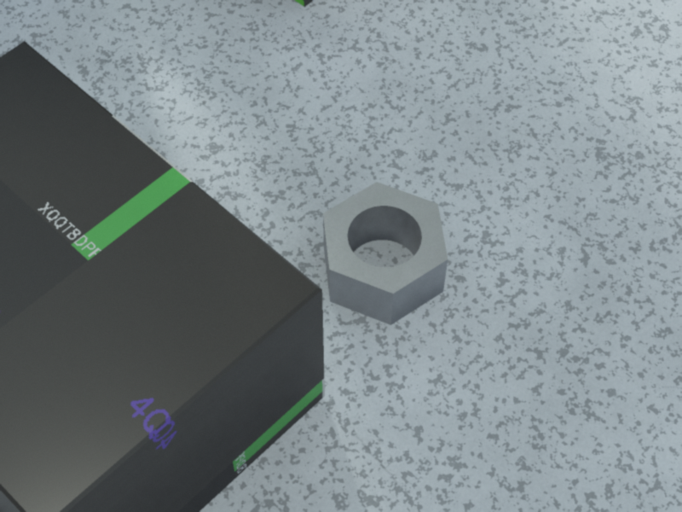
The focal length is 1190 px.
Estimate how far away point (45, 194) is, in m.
0.285
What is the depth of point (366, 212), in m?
0.331
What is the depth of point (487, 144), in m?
0.364
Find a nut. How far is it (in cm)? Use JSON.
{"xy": [387, 224], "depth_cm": 33.8}
